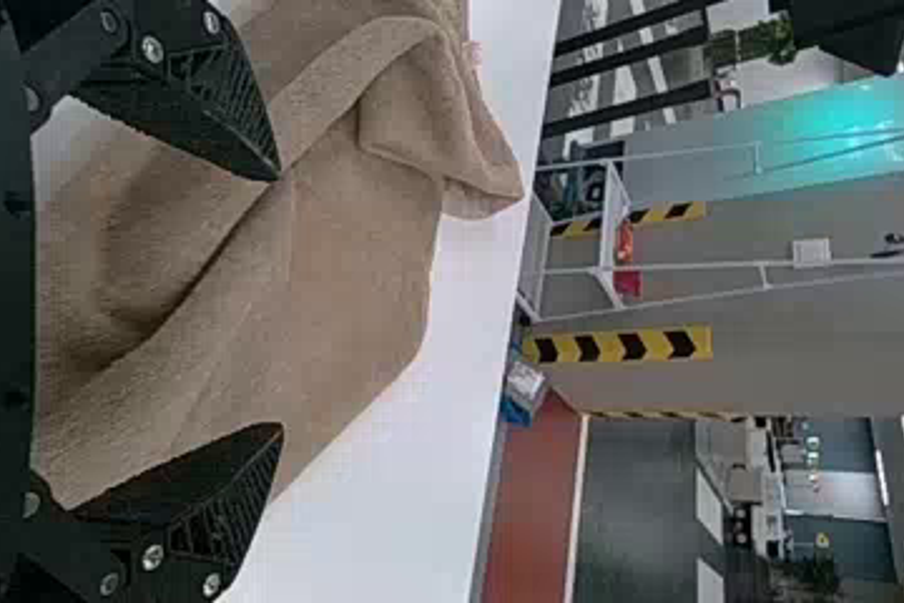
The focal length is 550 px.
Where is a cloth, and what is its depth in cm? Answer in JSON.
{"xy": [237, 290], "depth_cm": 26.7}
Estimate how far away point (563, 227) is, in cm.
265.9
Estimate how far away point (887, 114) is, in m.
2.217
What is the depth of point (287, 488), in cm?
32.0
